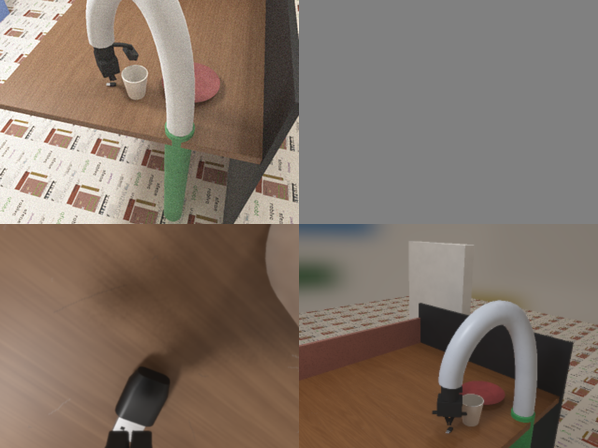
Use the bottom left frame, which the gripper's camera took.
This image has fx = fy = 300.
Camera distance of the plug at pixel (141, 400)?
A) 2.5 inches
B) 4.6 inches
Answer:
B) 4.6 inches
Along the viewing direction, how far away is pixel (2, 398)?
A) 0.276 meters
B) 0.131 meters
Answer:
B) 0.131 meters
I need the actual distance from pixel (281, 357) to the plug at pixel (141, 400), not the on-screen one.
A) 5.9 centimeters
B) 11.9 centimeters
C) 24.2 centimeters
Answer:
A) 5.9 centimeters
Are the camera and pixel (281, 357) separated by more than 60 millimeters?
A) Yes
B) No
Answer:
A) Yes
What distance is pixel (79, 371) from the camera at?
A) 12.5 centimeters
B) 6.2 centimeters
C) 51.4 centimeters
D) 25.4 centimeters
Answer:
A) 12.5 centimeters
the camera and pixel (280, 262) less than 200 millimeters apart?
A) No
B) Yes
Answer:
B) Yes
